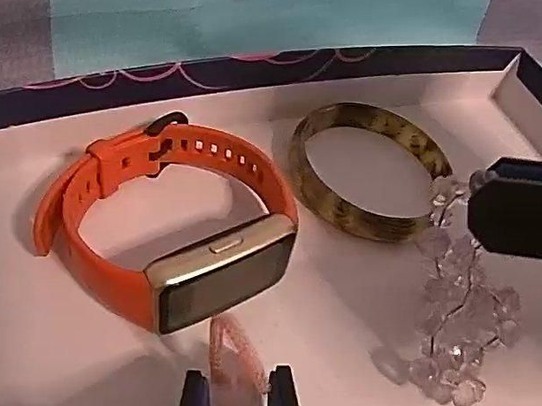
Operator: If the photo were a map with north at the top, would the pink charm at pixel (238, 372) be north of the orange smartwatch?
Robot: No
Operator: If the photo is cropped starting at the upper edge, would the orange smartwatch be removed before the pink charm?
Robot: Yes
